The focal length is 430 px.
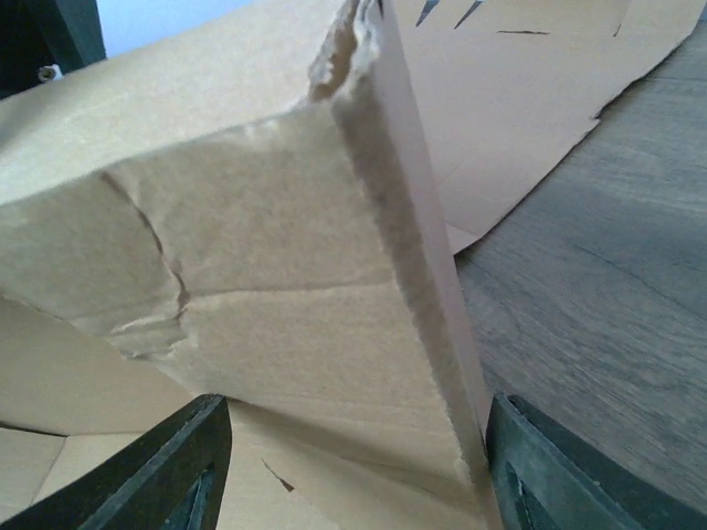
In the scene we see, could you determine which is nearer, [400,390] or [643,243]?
[400,390]

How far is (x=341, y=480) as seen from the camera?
0.13 metres

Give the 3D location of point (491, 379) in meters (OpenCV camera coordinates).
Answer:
(0.067, 0.055, 0.205)

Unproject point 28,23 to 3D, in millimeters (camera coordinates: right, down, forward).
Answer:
(-100, -74, 132)

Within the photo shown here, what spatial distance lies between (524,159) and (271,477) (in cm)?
25.7

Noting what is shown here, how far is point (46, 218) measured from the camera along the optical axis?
0.06 m

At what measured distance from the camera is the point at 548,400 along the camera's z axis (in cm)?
19.0

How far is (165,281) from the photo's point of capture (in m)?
0.07

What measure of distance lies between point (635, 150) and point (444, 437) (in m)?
0.27

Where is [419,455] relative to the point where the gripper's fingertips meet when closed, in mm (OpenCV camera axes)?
(13, 8, -1)

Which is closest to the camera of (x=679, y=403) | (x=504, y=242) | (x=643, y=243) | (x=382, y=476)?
(x=382, y=476)

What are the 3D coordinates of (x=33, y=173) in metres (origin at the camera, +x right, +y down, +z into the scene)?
(-0.048, -0.014, 0.065)

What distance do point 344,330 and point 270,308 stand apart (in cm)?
1.2

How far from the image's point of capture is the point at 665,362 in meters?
0.18

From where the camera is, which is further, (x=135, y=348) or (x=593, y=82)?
(x=593, y=82)

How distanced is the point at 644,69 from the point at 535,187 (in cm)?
14.4

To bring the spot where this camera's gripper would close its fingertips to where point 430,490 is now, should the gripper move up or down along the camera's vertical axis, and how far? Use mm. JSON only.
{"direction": "down", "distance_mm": 23}

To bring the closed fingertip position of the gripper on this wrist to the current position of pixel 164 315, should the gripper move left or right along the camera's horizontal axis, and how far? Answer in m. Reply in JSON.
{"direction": "left", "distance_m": 0.036}

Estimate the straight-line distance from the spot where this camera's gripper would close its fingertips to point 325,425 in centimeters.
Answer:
0.8

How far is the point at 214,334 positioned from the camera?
7.9 cm

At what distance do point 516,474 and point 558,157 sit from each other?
0.26 m

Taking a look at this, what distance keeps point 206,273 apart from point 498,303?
0.20m

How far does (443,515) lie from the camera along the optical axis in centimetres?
11.8

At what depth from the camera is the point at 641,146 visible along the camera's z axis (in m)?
0.28

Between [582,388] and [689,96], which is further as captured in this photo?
[689,96]

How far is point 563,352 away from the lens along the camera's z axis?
0.20m

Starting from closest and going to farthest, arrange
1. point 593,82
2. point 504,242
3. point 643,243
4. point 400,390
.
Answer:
point 400,390
point 643,243
point 504,242
point 593,82
